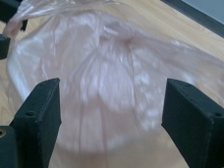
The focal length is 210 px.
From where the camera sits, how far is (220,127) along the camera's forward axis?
0.232ft

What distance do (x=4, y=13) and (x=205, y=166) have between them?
0.19m

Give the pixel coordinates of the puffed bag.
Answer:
(107, 61)

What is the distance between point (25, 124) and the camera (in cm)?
6.4

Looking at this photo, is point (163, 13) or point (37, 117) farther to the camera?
point (163, 13)

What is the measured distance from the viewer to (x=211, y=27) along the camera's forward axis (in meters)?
1.61

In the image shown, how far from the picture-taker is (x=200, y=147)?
0.07 m

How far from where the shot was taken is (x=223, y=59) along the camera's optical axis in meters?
0.45

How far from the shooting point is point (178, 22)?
528mm

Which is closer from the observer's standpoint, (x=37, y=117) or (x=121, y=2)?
(x=37, y=117)

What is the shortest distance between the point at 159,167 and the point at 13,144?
0.26 meters

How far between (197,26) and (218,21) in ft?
4.09

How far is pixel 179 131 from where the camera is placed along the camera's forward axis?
0.282 ft

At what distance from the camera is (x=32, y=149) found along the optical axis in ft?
0.22

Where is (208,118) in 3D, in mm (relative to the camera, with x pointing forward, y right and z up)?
(71, 31, -11)

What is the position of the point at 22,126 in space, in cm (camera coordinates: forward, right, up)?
(6.5, -2.8, -1.3)

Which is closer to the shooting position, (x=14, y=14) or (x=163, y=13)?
(x=14, y=14)
